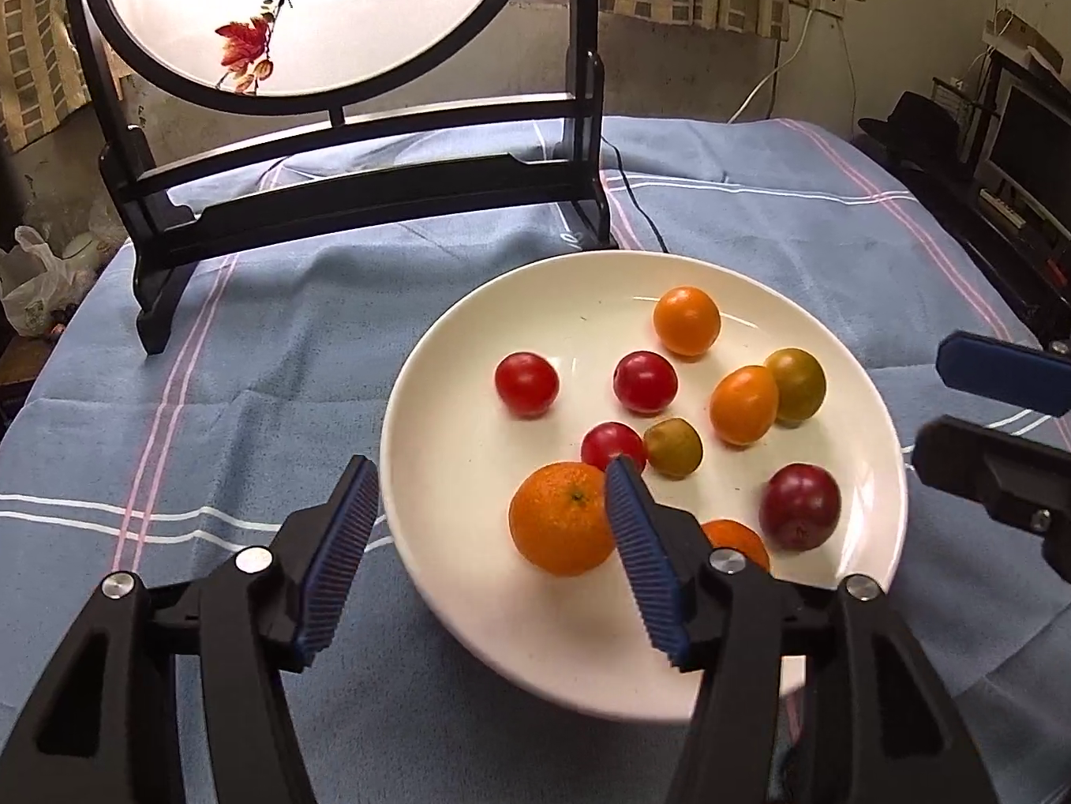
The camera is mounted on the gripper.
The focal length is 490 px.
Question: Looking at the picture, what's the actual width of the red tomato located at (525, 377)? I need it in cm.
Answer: 3.1 cm.

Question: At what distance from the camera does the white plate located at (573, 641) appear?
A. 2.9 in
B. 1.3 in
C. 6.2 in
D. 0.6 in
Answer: C. 6.2 in

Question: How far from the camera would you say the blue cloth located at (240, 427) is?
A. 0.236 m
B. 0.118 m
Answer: A. 0.236 m

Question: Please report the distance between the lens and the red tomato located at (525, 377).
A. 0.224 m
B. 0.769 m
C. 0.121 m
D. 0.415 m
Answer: A. 0.224 m

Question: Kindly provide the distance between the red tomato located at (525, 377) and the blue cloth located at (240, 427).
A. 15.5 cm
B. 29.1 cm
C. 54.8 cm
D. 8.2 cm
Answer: A. 15.5 cm

